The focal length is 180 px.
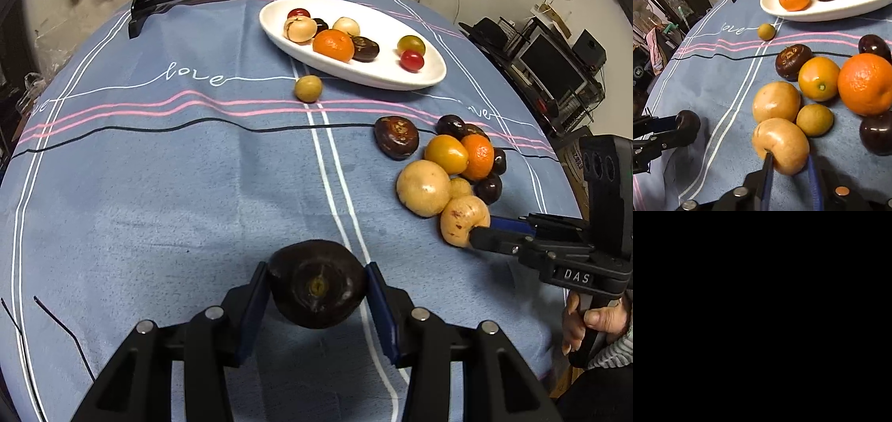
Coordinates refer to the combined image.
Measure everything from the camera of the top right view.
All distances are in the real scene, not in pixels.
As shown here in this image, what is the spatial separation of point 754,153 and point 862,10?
186mm

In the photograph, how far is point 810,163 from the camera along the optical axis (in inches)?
4.12

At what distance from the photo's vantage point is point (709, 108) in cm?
23.8

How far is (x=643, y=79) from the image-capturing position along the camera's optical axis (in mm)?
2828

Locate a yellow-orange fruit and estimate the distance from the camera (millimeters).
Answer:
[819, 78], 123 millimeters

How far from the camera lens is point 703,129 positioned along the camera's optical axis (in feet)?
0.738

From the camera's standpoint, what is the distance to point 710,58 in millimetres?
311

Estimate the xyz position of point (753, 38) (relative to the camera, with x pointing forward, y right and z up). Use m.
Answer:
(0.270, -0.017, 0.109)

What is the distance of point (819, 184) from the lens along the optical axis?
3.06 inches

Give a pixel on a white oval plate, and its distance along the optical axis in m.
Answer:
(822, 13), 0.161 m

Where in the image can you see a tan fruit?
[781,144]

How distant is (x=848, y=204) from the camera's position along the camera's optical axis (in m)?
0.059

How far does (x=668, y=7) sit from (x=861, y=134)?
6.775 feet

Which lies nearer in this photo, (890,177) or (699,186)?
(890,177)

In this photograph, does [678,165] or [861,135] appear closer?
[861,135]

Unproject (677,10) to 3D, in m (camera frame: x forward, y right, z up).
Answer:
(1.485, -0.938, 0.983)

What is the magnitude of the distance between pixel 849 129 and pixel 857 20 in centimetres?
14.0

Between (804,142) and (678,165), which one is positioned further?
(678,165)

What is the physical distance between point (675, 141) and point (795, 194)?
0.426 feet

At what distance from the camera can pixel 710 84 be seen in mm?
264
